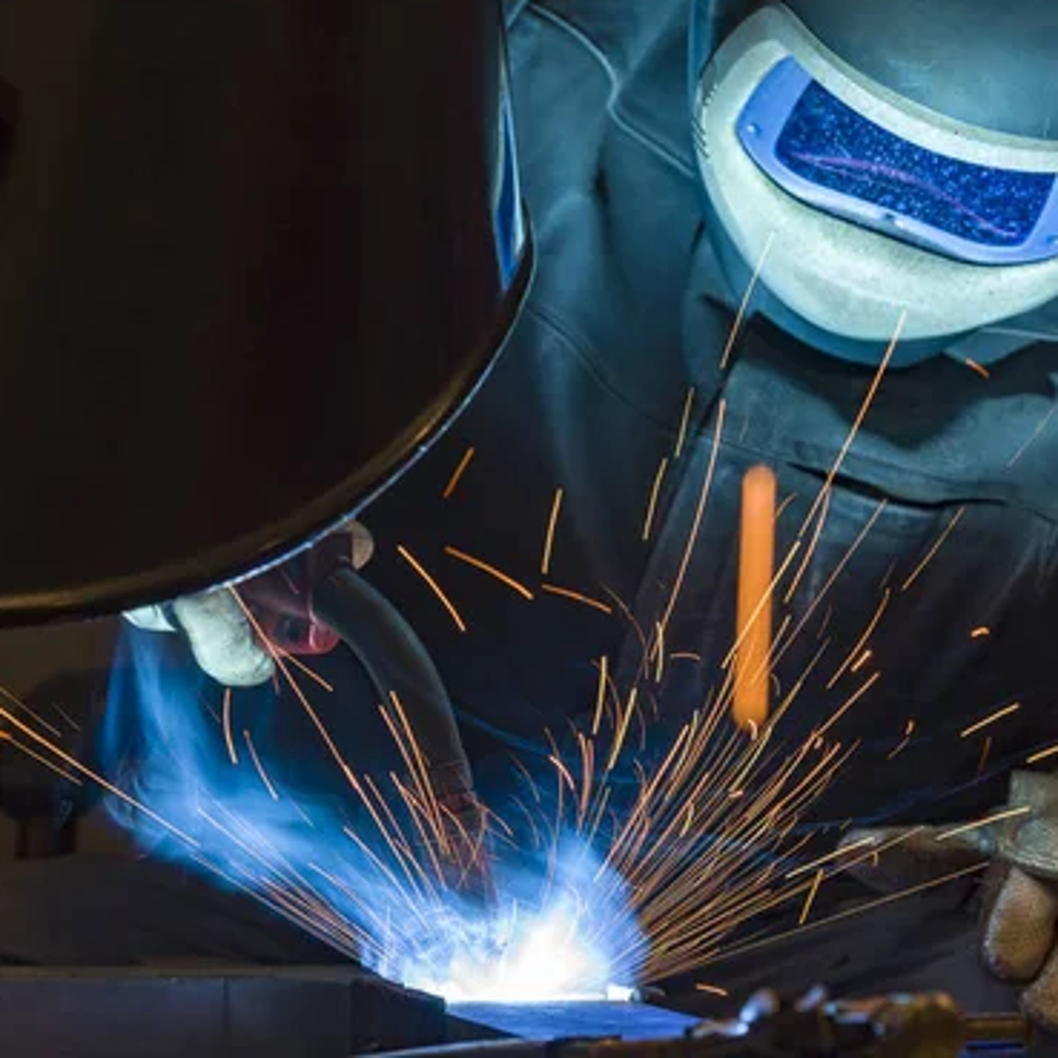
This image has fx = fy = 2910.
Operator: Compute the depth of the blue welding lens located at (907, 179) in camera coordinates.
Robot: Approx. 110.2cm
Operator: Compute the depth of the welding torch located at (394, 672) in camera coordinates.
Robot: Approx. 97.9cm
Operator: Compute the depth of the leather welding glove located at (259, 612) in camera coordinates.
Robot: Approx. 95.4cm
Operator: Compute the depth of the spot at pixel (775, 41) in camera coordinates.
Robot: Approx. 108.3cm
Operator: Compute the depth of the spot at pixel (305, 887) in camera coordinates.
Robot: Approx. 120.9cm
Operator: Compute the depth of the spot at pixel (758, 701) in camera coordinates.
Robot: Approx. 128.9cm
